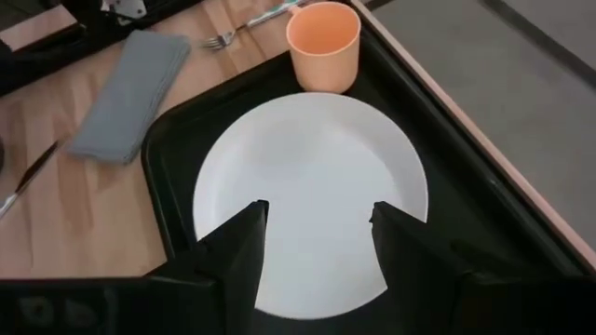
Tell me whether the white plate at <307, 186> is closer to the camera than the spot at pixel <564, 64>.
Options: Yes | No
Yes
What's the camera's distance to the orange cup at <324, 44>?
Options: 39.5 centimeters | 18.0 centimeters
39.5 centimeters
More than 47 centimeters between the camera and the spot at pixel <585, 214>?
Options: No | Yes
Yes
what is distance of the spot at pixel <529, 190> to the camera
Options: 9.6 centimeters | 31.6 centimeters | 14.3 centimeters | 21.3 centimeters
31.6 centimeters
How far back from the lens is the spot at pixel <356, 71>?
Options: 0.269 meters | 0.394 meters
0.394 meters
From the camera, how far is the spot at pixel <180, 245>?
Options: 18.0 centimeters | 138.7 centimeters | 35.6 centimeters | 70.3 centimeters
35.6 centimeters
